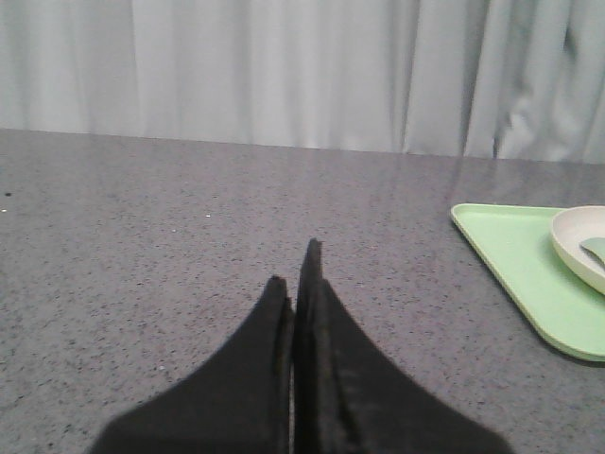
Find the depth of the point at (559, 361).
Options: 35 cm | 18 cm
35 cm

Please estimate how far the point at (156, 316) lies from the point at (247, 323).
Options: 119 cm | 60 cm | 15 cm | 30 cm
30 cm

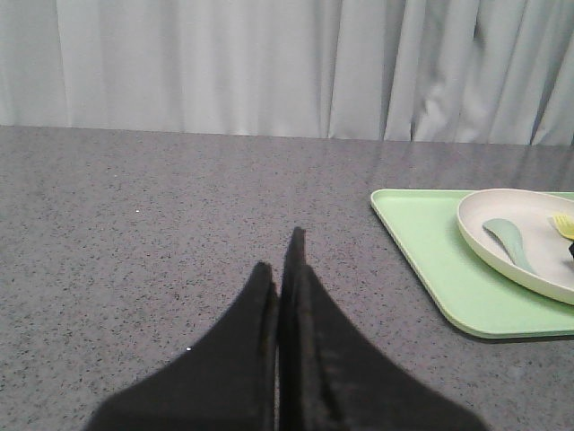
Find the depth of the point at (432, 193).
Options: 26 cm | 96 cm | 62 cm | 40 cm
62 cm

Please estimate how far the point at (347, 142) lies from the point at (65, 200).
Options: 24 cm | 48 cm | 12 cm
48 cm

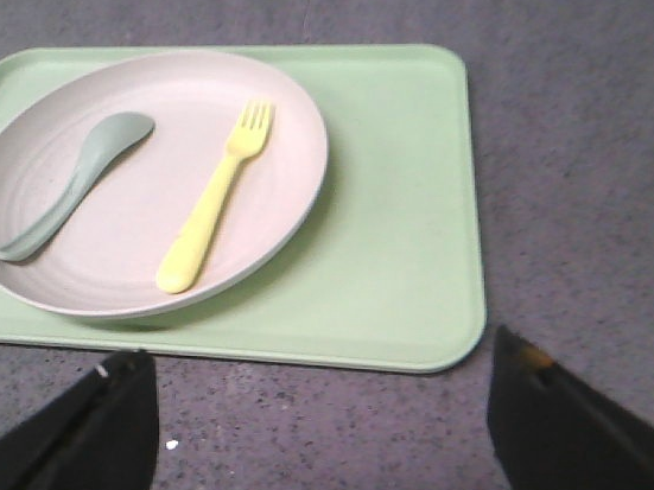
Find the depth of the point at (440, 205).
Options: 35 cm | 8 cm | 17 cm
35 cm

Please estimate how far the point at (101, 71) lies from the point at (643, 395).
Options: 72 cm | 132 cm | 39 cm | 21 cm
39 cm

